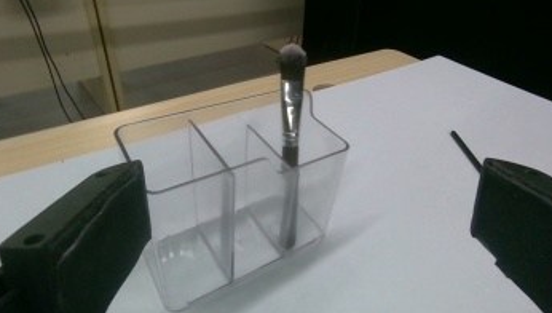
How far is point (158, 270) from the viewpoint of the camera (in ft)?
0.613

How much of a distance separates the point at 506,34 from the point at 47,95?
1.880 meters

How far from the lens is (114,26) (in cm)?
128.5

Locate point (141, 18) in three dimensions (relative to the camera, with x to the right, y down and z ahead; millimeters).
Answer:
(-523, -535, 1328)

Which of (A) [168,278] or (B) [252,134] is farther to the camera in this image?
(B) [252,134]

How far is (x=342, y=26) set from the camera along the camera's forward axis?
1433 mm

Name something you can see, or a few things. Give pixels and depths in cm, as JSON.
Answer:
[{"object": "organiser", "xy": [233, 198], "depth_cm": 18.2}]

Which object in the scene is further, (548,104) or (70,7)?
(70,7)

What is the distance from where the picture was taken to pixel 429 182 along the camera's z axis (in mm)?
331

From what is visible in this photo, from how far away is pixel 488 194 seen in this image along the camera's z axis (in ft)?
0.285

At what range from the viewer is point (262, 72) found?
6.771 feet

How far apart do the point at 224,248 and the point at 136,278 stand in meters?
0.072

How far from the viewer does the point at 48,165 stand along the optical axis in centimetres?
30.3

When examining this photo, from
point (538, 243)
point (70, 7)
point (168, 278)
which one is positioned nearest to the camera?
point (538, 243)

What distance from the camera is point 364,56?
25.21 inches

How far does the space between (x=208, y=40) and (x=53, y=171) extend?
1.389 m

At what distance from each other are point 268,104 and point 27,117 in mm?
1665

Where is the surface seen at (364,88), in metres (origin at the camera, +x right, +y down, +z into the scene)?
(0.123, -0.095, 0.481)
